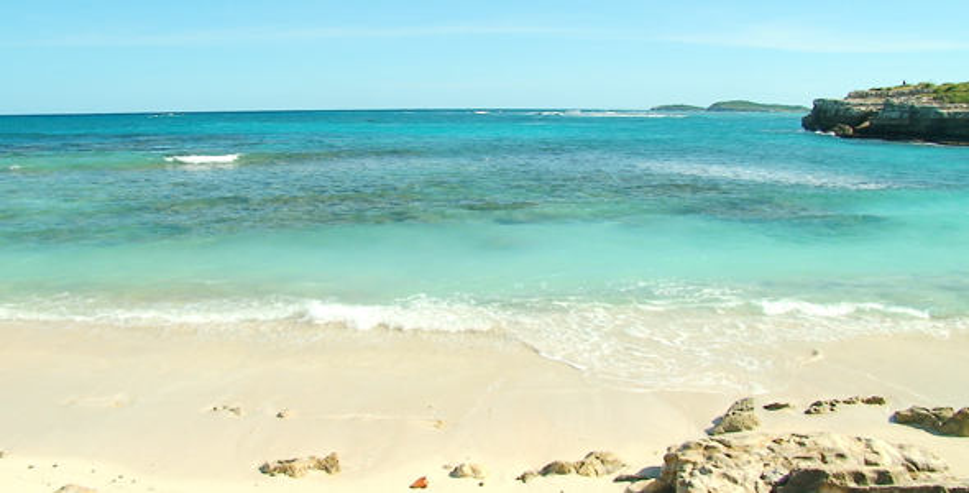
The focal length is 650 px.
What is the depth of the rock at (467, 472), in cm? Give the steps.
Edge pixels: (451, 470), (486, 472)
True size: about 29.4 cm
Size in the image = sqrt((486 - 451)^2 + (472 - 470)^2) = 35 px
Distance from the camera = focal length * true size / size in the image = 650 * 29.4 / 35 = 546.0 cm
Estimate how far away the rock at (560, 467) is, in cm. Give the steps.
Edge pixels: (540, 470), (576, 469)
True size: about 29.7 cm
Size in the image = sqrt((576 - 540)^2 + (470 - 469)^2) = 36 px
Distance from the camera = focal length * true size / size in the image = 650 * 29.7 / 36 = 536.2 cm
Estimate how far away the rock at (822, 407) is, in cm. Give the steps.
Edge pixels: (805, 409), (837, 406)
True size: about 32.6 cm
Size in the image = sqrt((837 - 805)^2 + (409 - 406)^2) = 32 px
Distance from the camera = focal length * true size / size in the image = 650 * 32.6 / 32 = 662.2 cm
